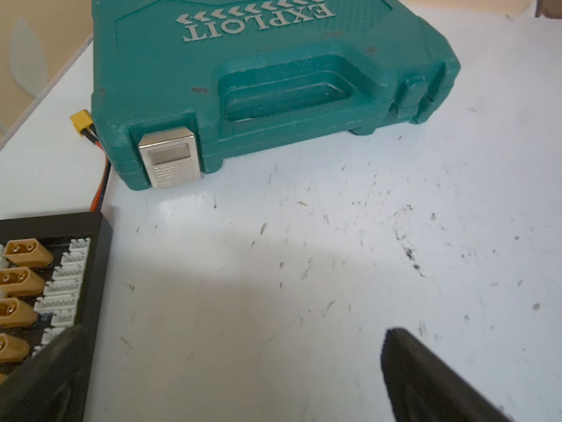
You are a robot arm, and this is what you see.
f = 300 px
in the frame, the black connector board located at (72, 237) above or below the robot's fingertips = above
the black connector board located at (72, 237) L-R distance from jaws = left: 9 centimetres
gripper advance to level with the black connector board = 7 centimetres
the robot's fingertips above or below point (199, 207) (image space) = below
